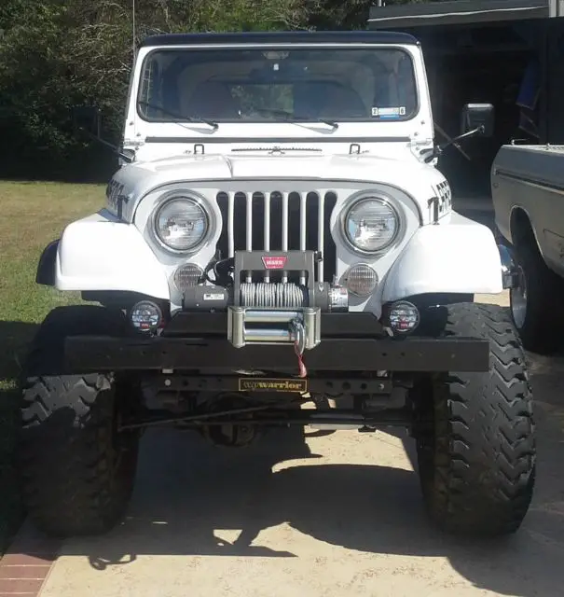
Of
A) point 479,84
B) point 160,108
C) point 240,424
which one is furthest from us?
point 479,84

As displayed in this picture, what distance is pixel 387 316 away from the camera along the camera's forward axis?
11.8 feet

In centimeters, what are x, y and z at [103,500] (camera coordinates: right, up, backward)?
(-69, -78, -383)

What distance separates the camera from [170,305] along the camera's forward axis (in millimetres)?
3725

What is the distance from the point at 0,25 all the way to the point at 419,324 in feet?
79.2

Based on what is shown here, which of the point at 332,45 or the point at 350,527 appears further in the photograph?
the point at 332,45

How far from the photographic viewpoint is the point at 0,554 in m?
3.84

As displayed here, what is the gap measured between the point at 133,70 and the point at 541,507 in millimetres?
2845

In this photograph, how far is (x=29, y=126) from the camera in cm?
2283

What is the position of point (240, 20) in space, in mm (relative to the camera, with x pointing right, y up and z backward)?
(-892, 5915, -21031)

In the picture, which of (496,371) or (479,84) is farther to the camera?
(479,84)

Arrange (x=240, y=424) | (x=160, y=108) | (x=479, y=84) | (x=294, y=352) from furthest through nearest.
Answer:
(x=479, y=84)
(x=160, y=108)
(x=240, y=424)
(x=294, y=352)

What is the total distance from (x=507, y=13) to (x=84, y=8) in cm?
1077

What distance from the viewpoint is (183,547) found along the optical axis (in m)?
3.93

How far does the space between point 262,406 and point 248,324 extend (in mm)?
561

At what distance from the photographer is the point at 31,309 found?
26.8 ft

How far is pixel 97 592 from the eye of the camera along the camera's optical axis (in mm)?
3559

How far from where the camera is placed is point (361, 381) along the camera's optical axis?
3566 millimetres

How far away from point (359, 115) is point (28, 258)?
7.09 meters

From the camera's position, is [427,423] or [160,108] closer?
[427,423]

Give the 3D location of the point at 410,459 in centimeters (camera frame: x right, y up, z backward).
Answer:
(64, -80, -490)

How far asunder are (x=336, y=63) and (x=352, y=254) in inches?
59.5

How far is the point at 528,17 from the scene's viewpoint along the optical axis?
13773 millimetres
